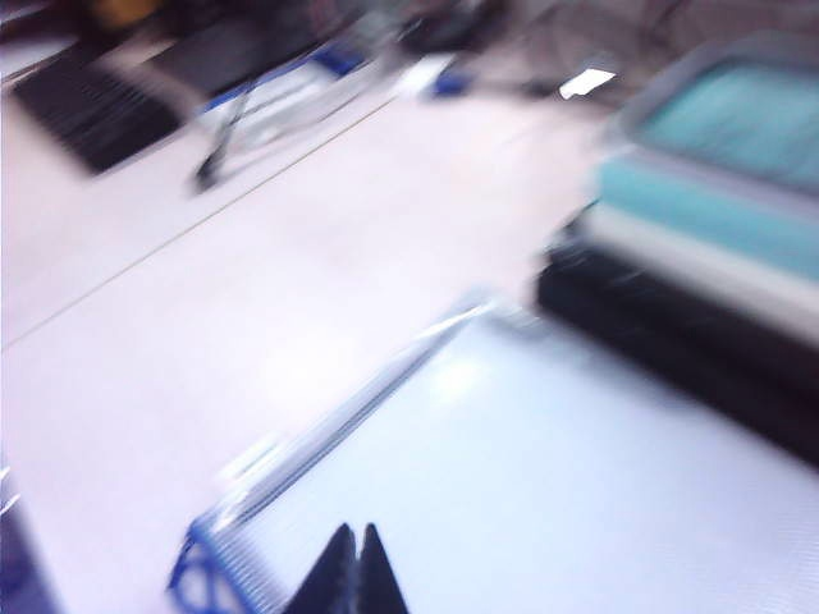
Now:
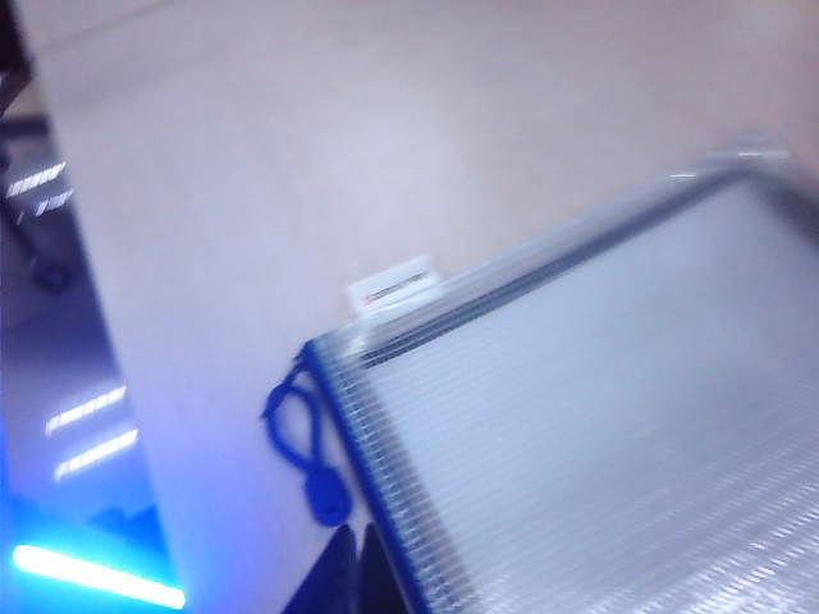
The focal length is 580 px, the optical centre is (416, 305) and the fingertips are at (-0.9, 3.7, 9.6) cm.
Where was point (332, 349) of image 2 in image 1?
[212, 521]
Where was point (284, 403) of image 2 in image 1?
[184, 575]
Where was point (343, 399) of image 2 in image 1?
[225, 555]
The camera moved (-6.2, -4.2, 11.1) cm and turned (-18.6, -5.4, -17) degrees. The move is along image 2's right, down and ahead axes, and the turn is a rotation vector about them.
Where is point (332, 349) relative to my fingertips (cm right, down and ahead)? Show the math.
Match in image 1: (212, 521)
Lens distortion: small
Corrected for the turn = (212, 521) rotated by (18.6, 5.4, 17) degrees = (256, 268)
Disparity in y = 268 - 349 = -81 px
Pixels from centre = 268 - 305 = -37 px
Depth = (focal length * move down - pixels from centre * move ahead) / disparity = (580 * (-4.2) - (-37) * 11.1) / (-81) = (-2436 - (-410.7)) / (-81) = -2025.3 / (-81) = 25.0 cm
Right of the camera = (x - centre x) * depth / focal length = (332 - 416) * 25.0 / 580 = -3.6 cm
Down from the camera = (y - centre y) * depth / focal length = (349 - 305) * 25.0 / 580 = 1.9 cm
From the fingertips = (right, down, depth) - fingertips = (-3.6, 1.9, 25.0) - (-0.9, 3.7, 9.6) = (-2.7, -1.8, 15.4) cm
Between the fingers? no
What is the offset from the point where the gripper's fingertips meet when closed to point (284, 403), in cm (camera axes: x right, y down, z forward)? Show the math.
Match in image 1: (184, 575)
Lens distortion: small
Corrected for the turn = (184, 575) rotated by (18.6, 5.4, 17) degrees = (224, 305)
Disparity in y = 305 - 403 = -98 px
Pixels from centre = 305 - 305 = 0 px
Depth = (focal length * move down - pixels from centre * move ahead) / disparity = (580 * (-4.2) - 0 * 11.1) / (-98) = (-2436 - 0) / (-98) = -2436 / (-98) = 24.9 cm
Right of the camera = (x - centre x) * depth / focal length = (284 - 416) * 24.9 / 580 = -5.7 cm
Down from the camera = (y - centre y) * depth / focal length = (403 - 305) * 24.9 / 580 = 4.2 cm
From the fingertips = (right, down, depth) - fingertips = (-5.7, 4.2, 24.9) - (-0.9, 3.7, 9.6) = (-4.8, 0.5, 15.3) cm
Between the fingers? no
